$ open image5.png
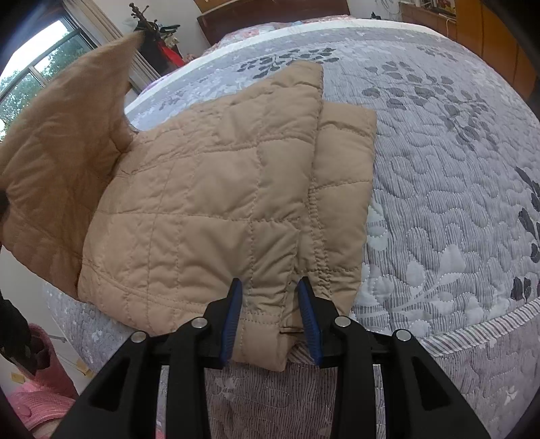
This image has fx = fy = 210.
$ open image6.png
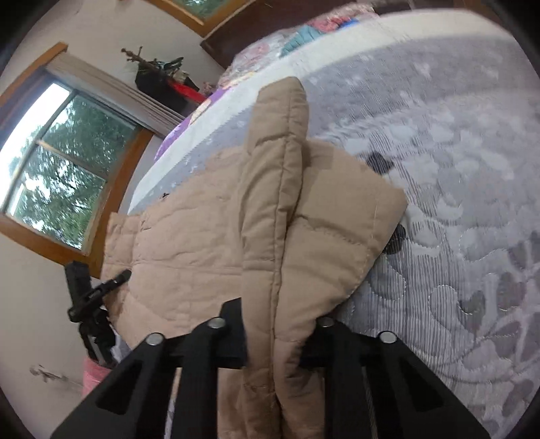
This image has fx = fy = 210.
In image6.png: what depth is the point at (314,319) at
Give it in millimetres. The camera sees the point at (314,319) at a depth of 82 mm.
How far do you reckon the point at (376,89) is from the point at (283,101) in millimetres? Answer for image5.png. Between the point at (376,89) and the point at (283,101), the distance is 128 mm.
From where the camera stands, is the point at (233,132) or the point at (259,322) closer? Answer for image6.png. The point at (233,132) and the point at (259,322) differ in depth, and the closer of them is the point at (259,322).
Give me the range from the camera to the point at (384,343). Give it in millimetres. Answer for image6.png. Looking through the camera, the point at (384,343) is about 62 mm away.
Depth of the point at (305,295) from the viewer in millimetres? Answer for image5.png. The distance from the camera to the point at (305,295) is 97 mm.
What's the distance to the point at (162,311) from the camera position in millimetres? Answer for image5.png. Relative to the camera, the point at (162,311) sits at a depth of 120 mm.
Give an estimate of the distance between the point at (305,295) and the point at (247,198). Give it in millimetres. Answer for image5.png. A straight line from the point at (305,295) to the point at (247,198) would be 64 mm long.
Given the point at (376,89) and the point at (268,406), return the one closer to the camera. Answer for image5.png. Checking the point at (376,89) against the point at (268,406), the one with less depth is the point at (268,406).
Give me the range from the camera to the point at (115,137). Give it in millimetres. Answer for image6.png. The range from the camera to the point at (115,137) is 1428 mm.
